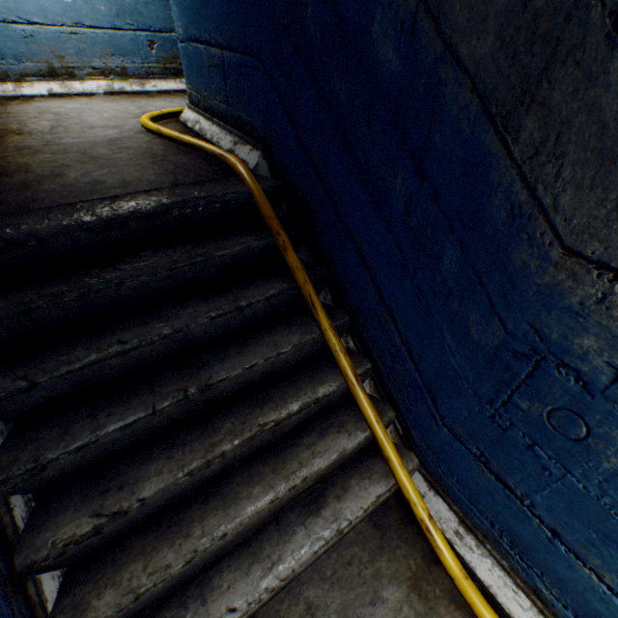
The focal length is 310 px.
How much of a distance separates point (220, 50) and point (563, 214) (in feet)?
7.46

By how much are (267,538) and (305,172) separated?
6.17ft

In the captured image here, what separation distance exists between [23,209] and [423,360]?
2.14 metres

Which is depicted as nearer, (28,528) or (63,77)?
(28,528)

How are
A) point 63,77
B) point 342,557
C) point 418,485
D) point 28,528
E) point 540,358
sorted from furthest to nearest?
point 63,77 > point 418,485 > point 342,557 > point 28,528 > point 540,358

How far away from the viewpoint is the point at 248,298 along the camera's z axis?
167 centimetres

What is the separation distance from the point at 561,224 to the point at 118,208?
1.85 metres

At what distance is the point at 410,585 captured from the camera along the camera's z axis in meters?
1.53

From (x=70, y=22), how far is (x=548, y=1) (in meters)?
4.83

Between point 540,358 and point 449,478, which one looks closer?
point 540,358

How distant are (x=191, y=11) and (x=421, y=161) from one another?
2270 millimetres

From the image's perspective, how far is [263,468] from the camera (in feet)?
5.03

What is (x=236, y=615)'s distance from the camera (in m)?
1.29

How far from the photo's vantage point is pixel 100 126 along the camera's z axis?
2777 mm

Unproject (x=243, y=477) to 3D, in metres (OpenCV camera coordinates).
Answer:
(-0.32, 0.82, 1.50)

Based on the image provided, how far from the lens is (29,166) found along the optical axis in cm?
200

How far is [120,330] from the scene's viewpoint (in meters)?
1.45

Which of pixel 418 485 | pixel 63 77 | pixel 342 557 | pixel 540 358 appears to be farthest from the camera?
pixel 63 77

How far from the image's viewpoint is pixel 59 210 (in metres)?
1.54

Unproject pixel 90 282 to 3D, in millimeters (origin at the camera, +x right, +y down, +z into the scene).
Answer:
(-1007, -122, 1423)

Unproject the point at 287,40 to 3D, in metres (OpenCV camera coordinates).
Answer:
(-0.10, -1.28, 1.47)

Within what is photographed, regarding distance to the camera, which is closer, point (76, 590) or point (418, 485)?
point (76, 590)

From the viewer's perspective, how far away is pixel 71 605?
1146mm
